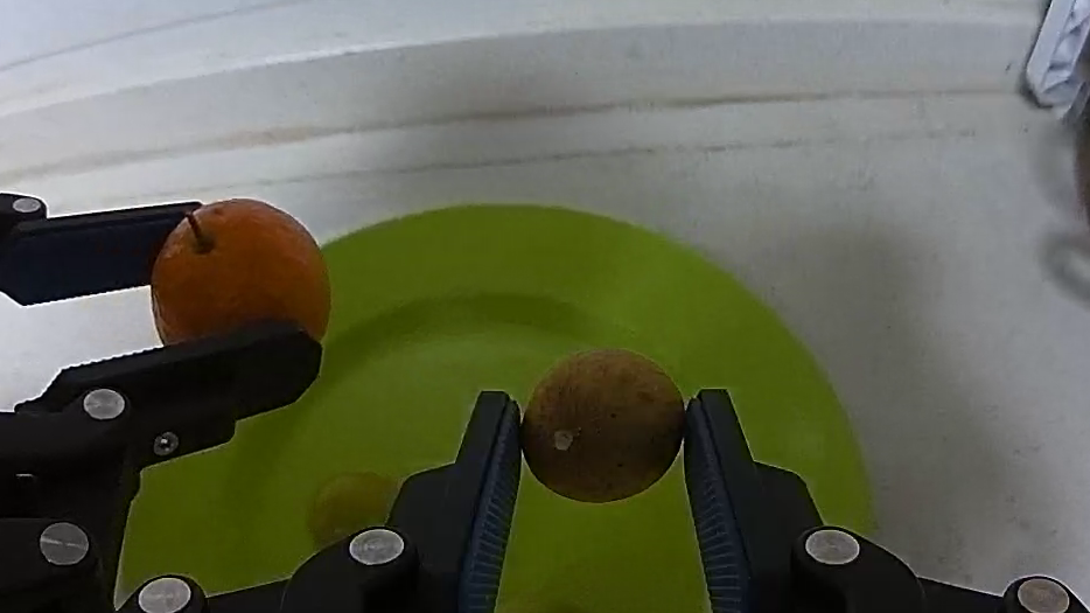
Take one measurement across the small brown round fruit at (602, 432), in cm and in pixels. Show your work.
Physical size ≈ 2.6 cm
Endpoints: (597, 504), (608, 350)
Size in pixels = √((608 - 597)² + (504 - 350)²) = 154 px
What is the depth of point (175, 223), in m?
0.140
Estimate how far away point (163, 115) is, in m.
0.295
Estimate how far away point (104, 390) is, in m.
0.091
